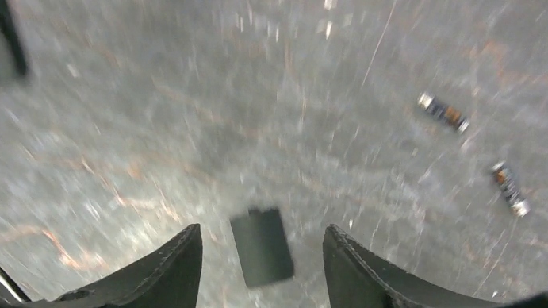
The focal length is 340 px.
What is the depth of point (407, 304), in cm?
6.5
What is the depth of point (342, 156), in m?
0.272
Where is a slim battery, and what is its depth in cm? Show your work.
Position in the image: (437, 109)
Edges: (419, 98), (467, 126)
Apparent size = √((467 − 419)² + (126 − 98)²) = 56 px
True size ≈ 4.2 cm
Depth = focal length × true size ÷ apparent size = 340 × 4.2 ÷ 56 = 25.5 cm
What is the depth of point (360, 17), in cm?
28.1
